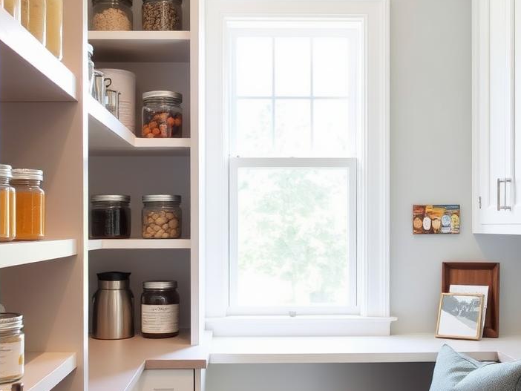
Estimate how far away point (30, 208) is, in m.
1.26
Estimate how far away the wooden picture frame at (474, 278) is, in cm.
303.7
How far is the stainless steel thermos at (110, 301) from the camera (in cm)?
259.2
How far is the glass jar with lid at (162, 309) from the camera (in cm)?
259.2
